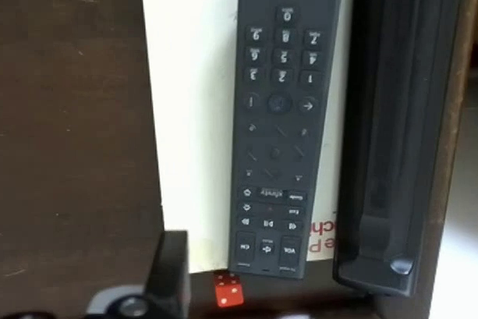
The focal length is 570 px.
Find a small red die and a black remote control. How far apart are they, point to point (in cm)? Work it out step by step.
Small red die: at (228, 290), depth: about 34.6 cm
Black remote control: at (282, 118), depth: about 28.0 cm
Gap in the image plane: about 10.0 cm
Depth gap = 34.6 - 28.0 = 6.6 cm
Straight-line distance = sqrt(gap in the image plane^2 + depth gap^2) = sqrt(10.0^2 + 6.6^2) = 12.0 cm
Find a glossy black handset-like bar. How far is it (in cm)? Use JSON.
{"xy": [398, 95], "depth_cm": 27.3}
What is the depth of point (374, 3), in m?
0.259
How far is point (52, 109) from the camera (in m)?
0.298
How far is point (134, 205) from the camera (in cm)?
32.8
